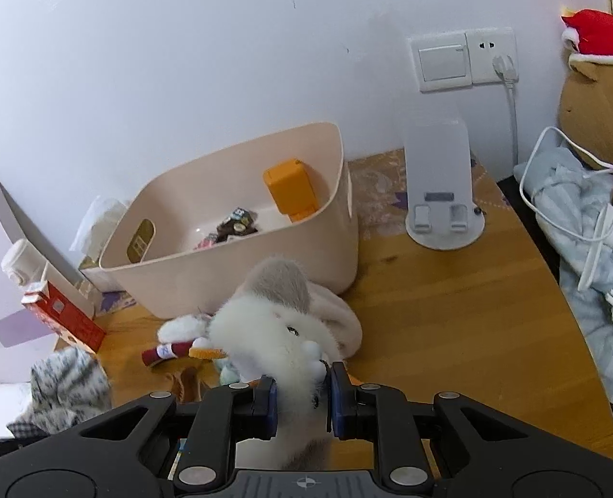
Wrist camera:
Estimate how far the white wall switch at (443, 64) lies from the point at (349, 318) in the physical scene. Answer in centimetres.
39.9
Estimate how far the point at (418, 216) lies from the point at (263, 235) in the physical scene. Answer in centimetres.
16.2
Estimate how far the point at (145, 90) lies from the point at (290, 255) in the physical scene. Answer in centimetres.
38.0
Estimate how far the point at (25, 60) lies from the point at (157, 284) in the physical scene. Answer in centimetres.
47.6
